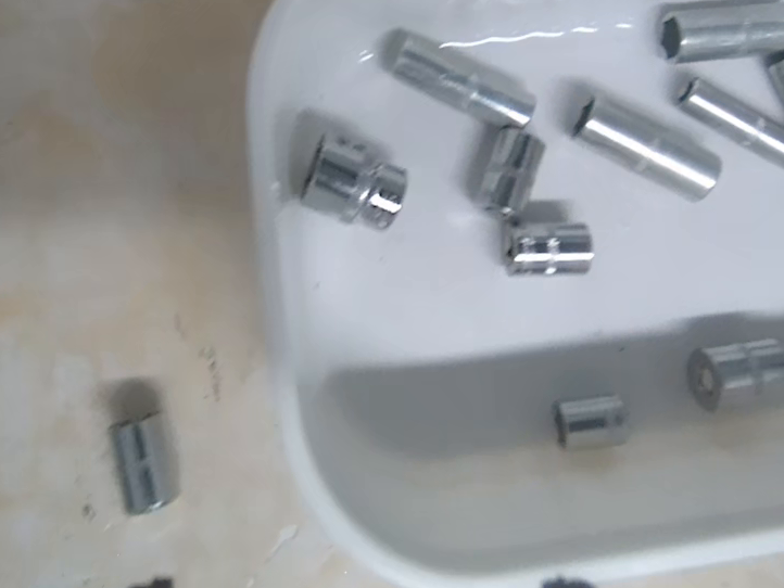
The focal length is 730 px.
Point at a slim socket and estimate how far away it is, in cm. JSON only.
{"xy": [617, 132], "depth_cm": 24.8}
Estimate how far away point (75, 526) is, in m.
0.23
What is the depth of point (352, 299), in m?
0.24
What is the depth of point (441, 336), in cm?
24.3
